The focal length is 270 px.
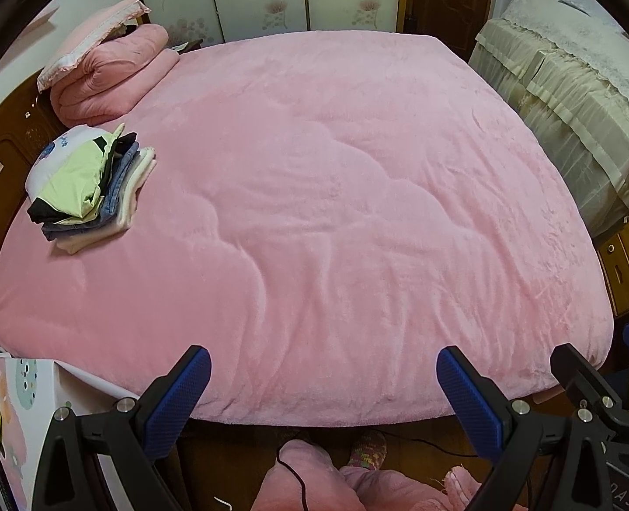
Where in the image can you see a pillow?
[104, 77]

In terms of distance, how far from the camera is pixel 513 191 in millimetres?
510

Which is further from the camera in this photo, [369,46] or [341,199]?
[369,46]

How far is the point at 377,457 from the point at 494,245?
71.1 centimetres

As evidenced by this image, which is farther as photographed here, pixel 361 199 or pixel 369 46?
pixel 369 46

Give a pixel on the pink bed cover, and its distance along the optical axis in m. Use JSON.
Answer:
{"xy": [344, 203], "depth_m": 0.519}

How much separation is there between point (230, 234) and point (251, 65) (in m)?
0.884

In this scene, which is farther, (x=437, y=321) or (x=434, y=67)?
(x=434, y=67)

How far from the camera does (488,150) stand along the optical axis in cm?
57.7

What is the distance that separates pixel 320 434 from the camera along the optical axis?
2.523 ft

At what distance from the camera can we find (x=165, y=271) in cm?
48.1

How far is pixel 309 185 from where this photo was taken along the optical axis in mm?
547

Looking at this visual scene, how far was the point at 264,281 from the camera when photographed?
0.458 m

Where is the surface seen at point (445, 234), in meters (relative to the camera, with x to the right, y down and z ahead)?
(0.246, -0.042, 0.470)

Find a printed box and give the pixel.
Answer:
(12, 413)

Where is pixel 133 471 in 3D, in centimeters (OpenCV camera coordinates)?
(-4.7, 5.4, 4.0)

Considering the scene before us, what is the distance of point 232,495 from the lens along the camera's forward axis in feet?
2.199

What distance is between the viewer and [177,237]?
520 millimetres

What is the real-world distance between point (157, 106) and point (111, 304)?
852mm

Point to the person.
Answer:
[322, 496]

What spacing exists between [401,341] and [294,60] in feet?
3.589
